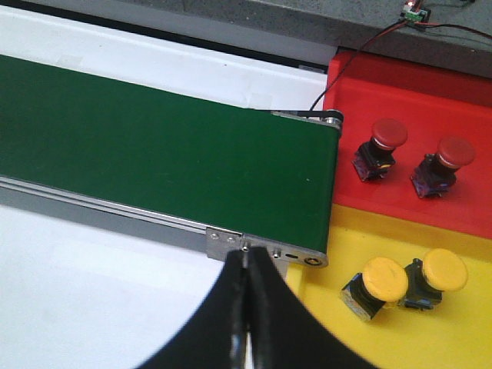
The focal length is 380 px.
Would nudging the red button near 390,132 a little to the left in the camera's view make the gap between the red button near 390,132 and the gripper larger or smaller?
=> smaller
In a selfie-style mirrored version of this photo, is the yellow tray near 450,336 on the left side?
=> yes
